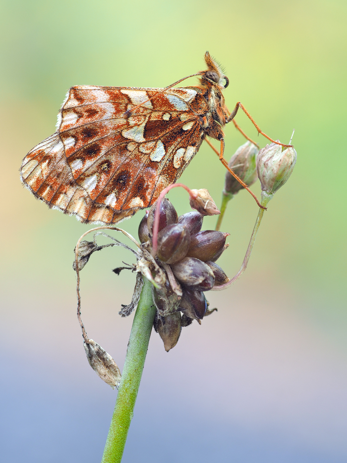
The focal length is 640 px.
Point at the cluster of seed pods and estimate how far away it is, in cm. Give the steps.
Pixel: (182, 267)
Edge pixels: (170, 202), (173, 347)
Apparent span = √((173 - 170)² + (347 - 202)²) = 145 px
Physical span ≈ 1.5 cm
Depth = focal length × physical span / apparent span = 640 × 1.5 / 145 = 6.6 cm
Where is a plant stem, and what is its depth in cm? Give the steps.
Pixel: (250, 244)
Edge pixels: (224, 289), (271, 194)
Apparent span = √((271 - 224)² + (289 - 194)²) = 106 px
Physical span ≈ 1.1 cm
Depth = focal length × physical span / apparent span = 640 × 1.1 / 106 = 6.6 cm
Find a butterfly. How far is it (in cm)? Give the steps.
Pixel: (124, 144)
Edge pixels: (33, 192), (227, 83)
Apparent span = √((227 - 33)² + (192 - 83)²) = 223 px
Physical span ≈ 2.9 cm
Depth = focal length × physical span / apparent span = 640 × 2.9 / 223 = 8.3 cm
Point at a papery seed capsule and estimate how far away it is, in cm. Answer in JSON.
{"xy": [241, 168], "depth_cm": 7.9}
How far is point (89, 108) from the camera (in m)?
0.085
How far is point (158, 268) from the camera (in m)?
0.063
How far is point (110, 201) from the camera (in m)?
0.083
